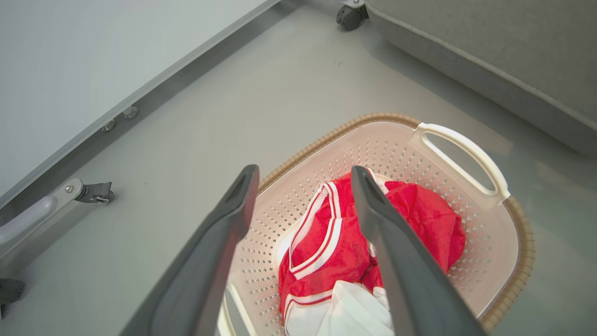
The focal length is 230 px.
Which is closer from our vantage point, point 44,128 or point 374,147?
point 374,147

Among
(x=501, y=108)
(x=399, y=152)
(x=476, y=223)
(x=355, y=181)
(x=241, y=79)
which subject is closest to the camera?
(x=355, y=181)

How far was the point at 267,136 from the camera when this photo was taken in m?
0.49

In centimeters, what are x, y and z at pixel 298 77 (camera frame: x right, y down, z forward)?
(0.1, -20.0, 54.8)

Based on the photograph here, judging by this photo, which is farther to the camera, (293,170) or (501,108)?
(501,108)

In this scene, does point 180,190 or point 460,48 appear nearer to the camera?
point 460,48

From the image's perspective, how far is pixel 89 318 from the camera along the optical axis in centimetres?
38.8

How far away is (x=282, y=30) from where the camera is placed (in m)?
0.64

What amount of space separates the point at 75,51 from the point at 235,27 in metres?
0.34

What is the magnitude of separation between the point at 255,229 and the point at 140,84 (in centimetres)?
45.1

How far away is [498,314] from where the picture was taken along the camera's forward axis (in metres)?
0.18

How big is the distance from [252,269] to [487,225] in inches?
11.17

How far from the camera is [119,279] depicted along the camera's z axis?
1.350 feet

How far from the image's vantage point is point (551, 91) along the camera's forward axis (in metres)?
0.28

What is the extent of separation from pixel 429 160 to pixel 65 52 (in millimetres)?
627

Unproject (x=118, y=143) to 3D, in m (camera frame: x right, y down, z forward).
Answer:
(-0.452, -0.042, 0.560)

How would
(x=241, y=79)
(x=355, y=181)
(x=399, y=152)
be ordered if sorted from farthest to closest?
(x=241, y=79)
(x=399, y=152)
(x=355, y=181)

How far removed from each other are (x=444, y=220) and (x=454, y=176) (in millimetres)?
53

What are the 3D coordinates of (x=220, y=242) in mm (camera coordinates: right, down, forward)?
(-24, 25, 69)

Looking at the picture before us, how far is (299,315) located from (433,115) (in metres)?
0.42

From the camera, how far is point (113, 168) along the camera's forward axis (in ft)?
1.73

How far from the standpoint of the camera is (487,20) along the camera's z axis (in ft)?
0.96

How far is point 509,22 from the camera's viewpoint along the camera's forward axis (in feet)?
0.90
